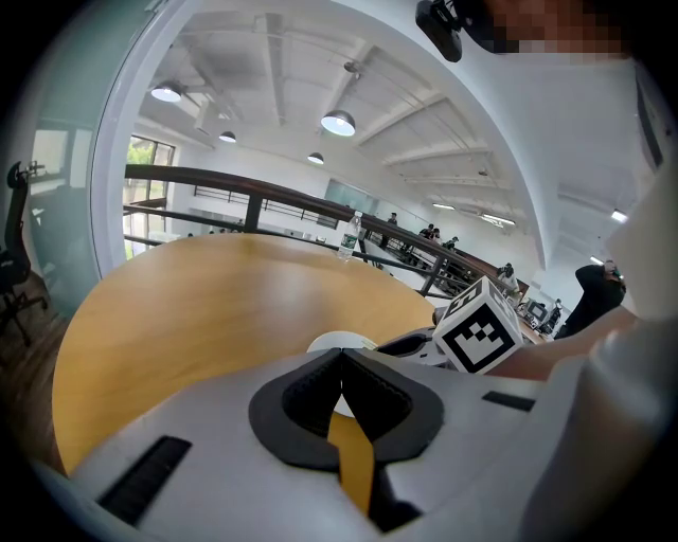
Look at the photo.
Q1. Need to know if the plate is further from the camera than the spot at [416, 167]. Answer yes or no.
A1. no

Q2. Estimate the camera's range to the spot at [381, 144]. No need to be exact.
A2. I'd estimate 175 inches.

Q3. Which one's further back, the spot at [200, 241] or the spot at [394, 167]?
A3. It's the spot at [394, 167].

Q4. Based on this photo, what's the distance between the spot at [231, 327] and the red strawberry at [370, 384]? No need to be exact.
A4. This image doesn't seem to have a red strawberry in it.

